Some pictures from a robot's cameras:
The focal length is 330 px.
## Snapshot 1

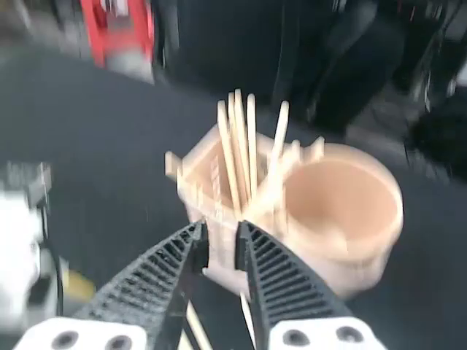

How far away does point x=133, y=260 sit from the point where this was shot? Approximately 14.2 inches.
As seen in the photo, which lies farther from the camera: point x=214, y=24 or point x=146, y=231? Point x=214, y=24.
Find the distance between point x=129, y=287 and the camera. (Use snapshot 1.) Approximately 3.6 inches.
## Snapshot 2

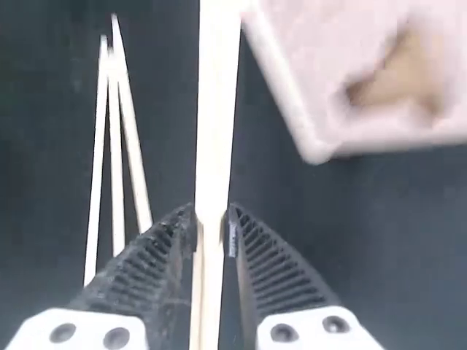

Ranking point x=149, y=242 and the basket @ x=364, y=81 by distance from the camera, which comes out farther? The basket @ x=364, y=81.
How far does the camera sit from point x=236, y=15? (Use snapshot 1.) Approximately 25.8 inches.
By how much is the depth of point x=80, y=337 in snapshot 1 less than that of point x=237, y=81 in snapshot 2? 7.8 inches.
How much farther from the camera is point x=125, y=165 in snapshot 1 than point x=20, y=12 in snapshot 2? 8.2 inches.
